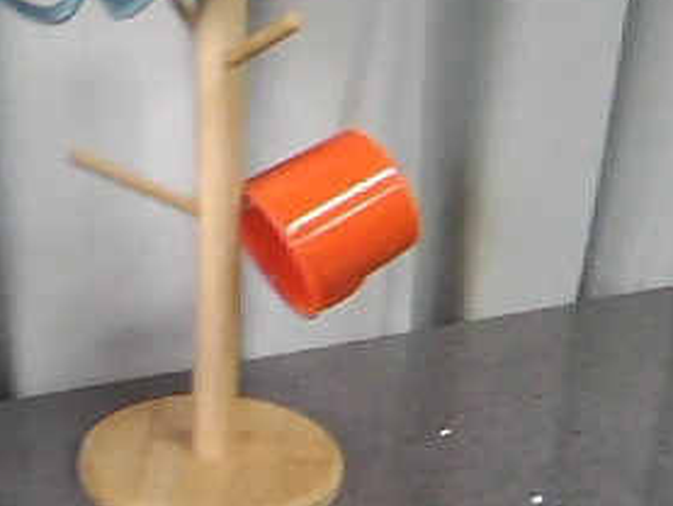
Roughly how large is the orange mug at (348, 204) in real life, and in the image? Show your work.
True size ≈ 7.9 cm
Edge pixels: (259, 264), (399, 171)
Size in the image = sqrt((399 - 259)^2 + (264 - 171)^2) = 168 px
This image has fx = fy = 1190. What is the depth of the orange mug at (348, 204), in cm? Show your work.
Depth = focal length * true size / size in the image = 1190 * 7.9 / 168 = 56.0 cm
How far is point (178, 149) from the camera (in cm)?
62.9
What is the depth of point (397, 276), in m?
0.74
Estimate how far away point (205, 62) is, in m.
0.50
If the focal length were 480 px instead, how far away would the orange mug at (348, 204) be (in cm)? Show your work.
Depth = focal length * true size / size in the image = 480 * 7.9 / 168 = 22.6 cm
